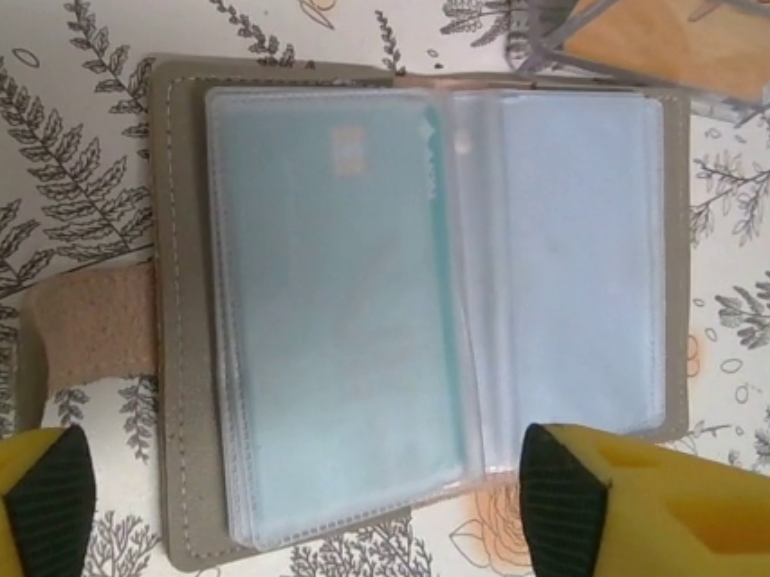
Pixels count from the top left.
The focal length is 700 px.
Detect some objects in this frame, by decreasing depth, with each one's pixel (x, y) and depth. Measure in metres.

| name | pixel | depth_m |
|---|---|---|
| open card holder wallet | [372, 283] | 0.156 |
| teal card | [341, 379] | 0.153 |

